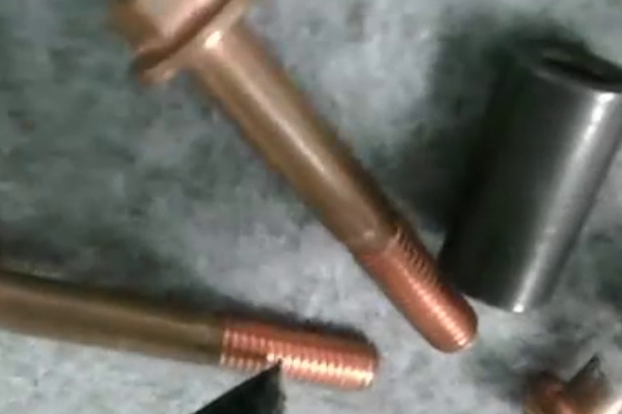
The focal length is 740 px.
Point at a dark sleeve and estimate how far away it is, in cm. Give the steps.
Location: (538, 177)
Edge pixels: (477, 299), (585, 53)
Apparent size = sqrt((585 - 477)**2 + (299 - 53)**2) = 269 px
True size ~ 3.6 cm
Distance from the camera = focal length * true size / apparent size = 740 * 3.6 / 269 = 9.9 cm
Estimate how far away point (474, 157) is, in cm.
10.4
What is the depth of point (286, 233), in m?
0.117
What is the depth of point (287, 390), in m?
0.137
